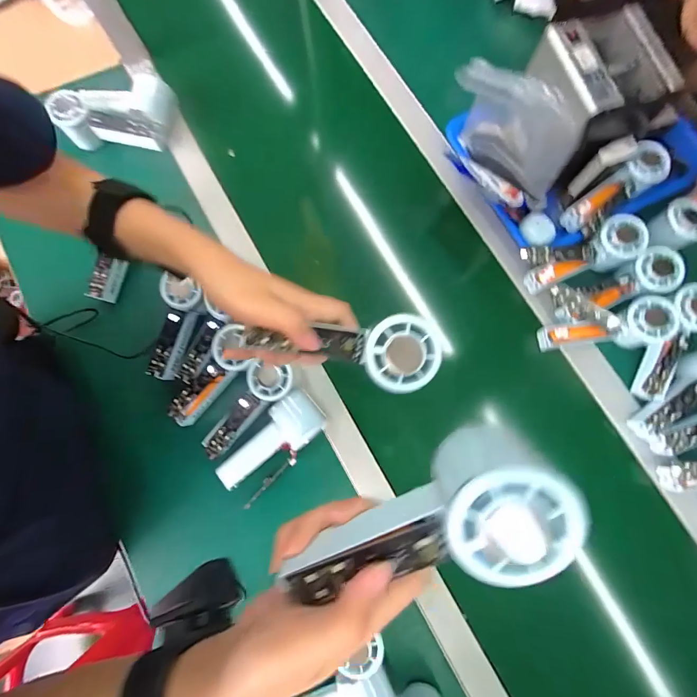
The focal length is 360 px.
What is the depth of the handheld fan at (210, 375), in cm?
45.5
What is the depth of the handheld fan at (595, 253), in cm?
48.5
